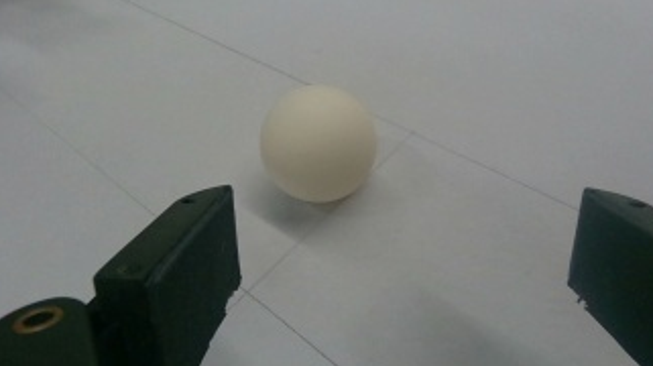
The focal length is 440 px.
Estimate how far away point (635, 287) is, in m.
0.078
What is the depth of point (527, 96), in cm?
19.9
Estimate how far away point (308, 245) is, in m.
0.152
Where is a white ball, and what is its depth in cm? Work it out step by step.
Position in the image: (318, 139)
Edge pixels: (318, 86), (318, 202)
Apparent span = 202 - 86 = 116 px
Physical span ≈ 3.9 cm
Depth = focal length · physical span / apparent span = 440 · 3.9 / 116 = 14.8 cm
